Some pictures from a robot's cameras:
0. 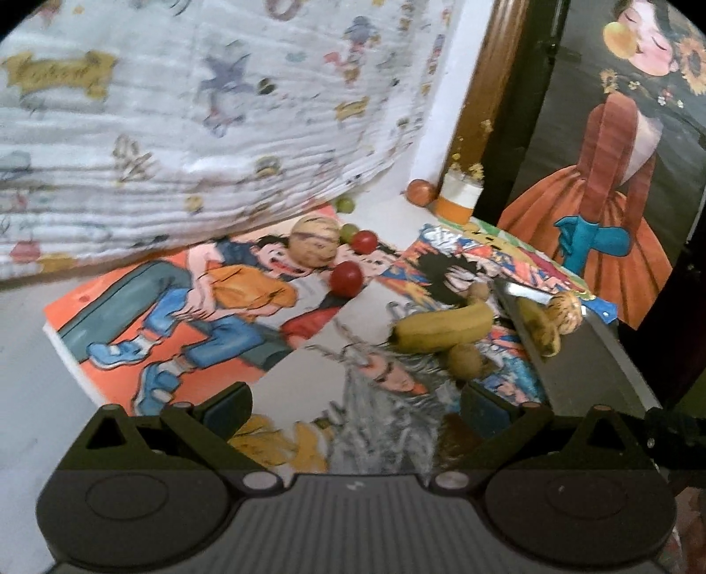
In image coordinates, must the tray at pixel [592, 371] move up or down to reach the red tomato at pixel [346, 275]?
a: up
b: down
a
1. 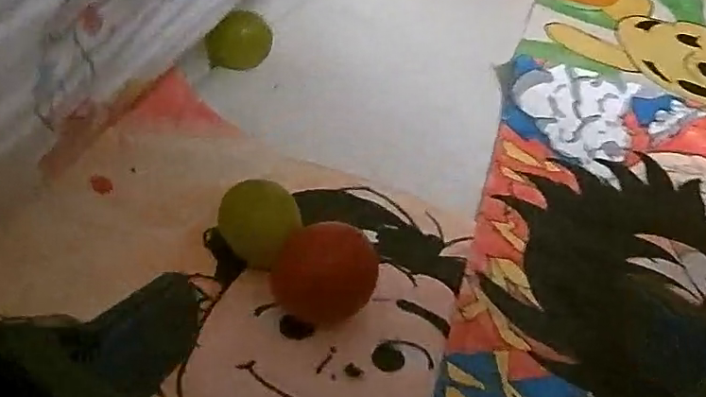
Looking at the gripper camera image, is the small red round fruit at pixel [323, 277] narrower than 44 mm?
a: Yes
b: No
a
